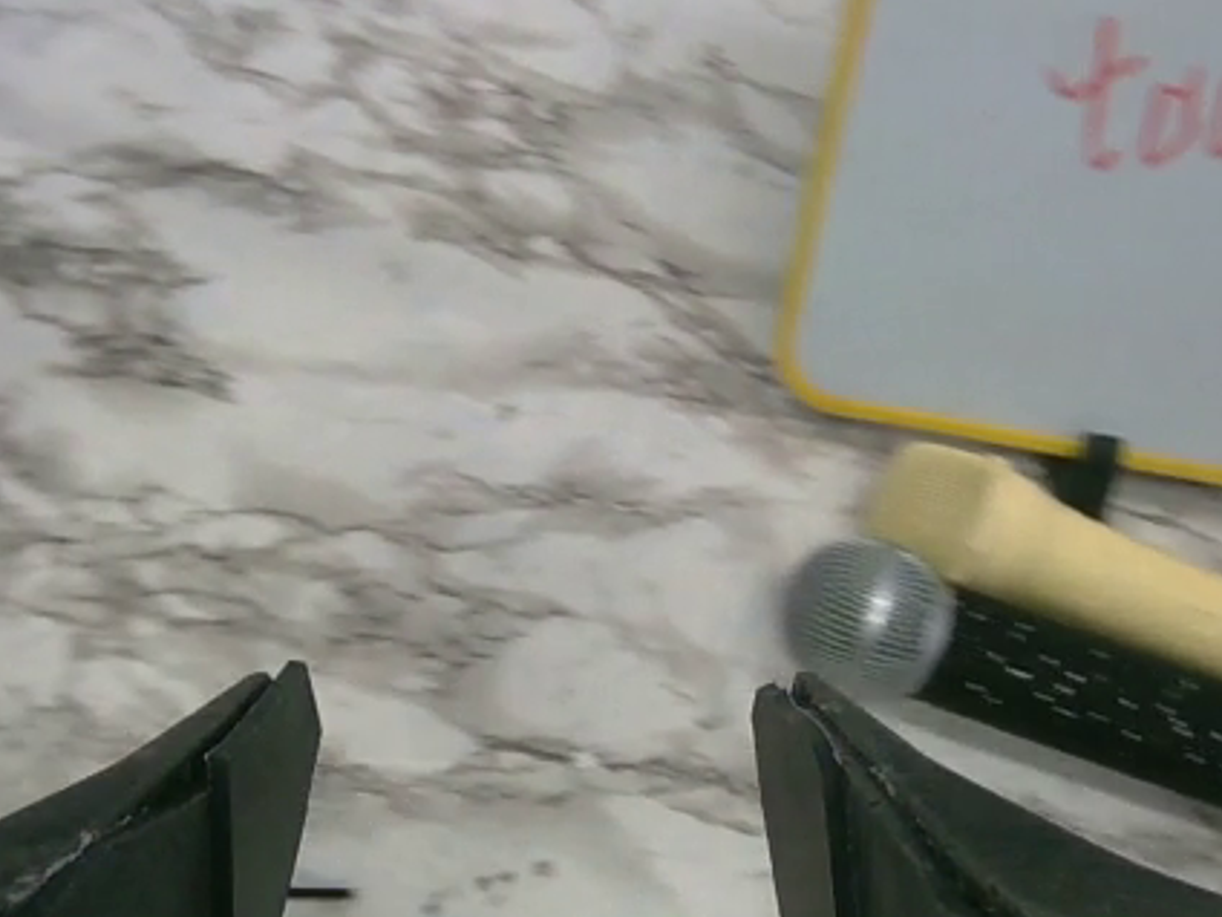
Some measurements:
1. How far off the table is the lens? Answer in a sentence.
The camera is 0.368 metres above the table.
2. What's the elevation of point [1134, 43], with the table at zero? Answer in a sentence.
Point [1134, 43] is 0.127 metres above the table.
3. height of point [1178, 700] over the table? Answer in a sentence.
Point [1178, 700] is 0.035 metres above the table.
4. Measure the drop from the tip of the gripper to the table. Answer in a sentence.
The tool tip's height over the table is 0.223 metres.
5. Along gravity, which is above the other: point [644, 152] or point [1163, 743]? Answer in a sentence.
Of point [644, 152] and point [1163, 743], point [1163, 743] is higher.
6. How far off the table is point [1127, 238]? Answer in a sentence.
Point [1127, 238] is 0.083 metres above the table.
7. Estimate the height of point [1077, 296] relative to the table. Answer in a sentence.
Relative to the table, the height of point [1077, 296] is 0.066 metres.
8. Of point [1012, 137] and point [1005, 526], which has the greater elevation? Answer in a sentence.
The one that's higher is point [1012, 137].
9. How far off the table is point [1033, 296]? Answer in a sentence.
Point [1033, 296] is 0.064 metres above the table.
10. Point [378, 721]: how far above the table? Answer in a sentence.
Relative to the table, the height of point [378, 721] is 0.000 metres.
